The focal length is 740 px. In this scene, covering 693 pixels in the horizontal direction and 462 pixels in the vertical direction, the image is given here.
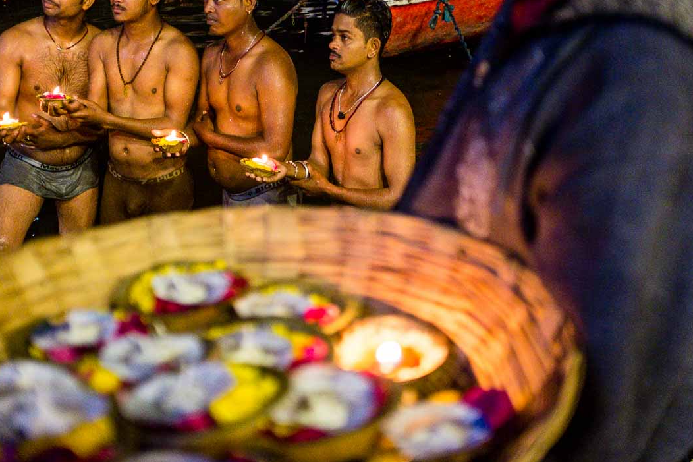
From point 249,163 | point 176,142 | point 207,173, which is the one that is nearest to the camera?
point 249,163

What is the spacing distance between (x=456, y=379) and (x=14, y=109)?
198 inches

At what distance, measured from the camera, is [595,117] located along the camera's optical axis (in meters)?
1.37

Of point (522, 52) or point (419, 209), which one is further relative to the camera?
point (419, 209)

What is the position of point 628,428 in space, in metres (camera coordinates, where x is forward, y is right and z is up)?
(1.49, 0.56, -0.39)

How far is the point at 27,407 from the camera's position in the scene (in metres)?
1.69

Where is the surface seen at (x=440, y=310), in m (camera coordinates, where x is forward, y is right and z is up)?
(2.12, 0.27, -0.23)

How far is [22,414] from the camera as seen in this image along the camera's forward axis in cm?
168

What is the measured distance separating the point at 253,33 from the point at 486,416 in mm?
4493

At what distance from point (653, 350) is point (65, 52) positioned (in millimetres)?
5592

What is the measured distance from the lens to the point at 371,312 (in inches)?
87.9

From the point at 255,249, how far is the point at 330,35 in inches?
479

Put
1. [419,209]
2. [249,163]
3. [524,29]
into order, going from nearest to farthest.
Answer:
[524,29]
[419,209]
[249,163]

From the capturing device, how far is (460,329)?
2051 millimetres

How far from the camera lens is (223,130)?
580 centimetres

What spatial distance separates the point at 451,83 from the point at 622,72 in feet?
35.6

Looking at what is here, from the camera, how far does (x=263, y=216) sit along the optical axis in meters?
2.26

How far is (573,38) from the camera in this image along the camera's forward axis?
57.9 inches

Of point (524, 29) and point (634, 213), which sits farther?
point (524, 29)

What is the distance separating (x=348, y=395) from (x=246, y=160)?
9.48 ft

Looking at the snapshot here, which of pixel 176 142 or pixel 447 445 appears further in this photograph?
pixel 176 142

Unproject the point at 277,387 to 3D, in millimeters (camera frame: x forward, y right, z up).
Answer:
(1809, -171, -385)

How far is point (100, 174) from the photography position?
6.85 m
